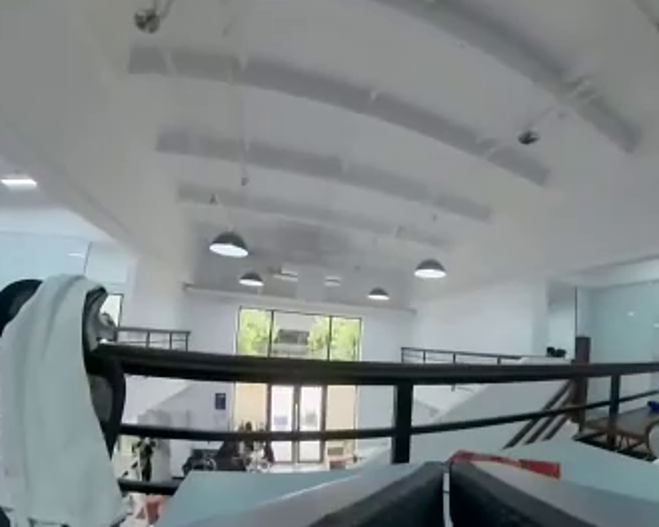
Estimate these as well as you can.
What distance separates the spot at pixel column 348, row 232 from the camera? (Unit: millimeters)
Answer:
6275
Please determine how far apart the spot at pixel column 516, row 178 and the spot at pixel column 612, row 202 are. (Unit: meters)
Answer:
1.510
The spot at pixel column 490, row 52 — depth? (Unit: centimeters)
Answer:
215.3
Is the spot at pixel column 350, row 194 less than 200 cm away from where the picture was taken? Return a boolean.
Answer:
False
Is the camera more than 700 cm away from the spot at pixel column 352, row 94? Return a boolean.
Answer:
False
